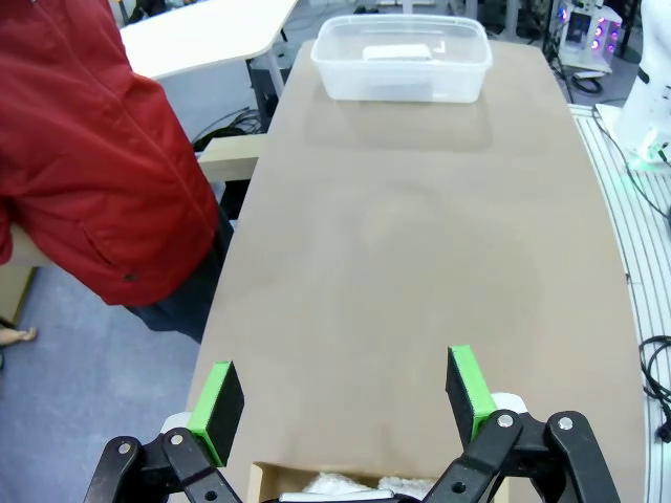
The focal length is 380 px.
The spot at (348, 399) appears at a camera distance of 0.428 m.
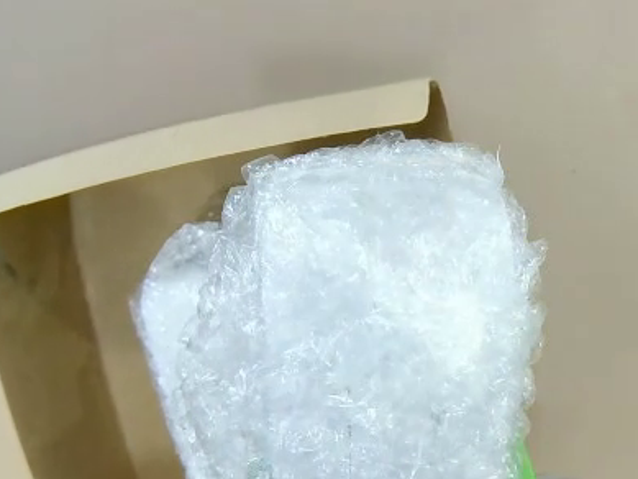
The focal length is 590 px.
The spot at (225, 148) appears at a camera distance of 0.189 m.
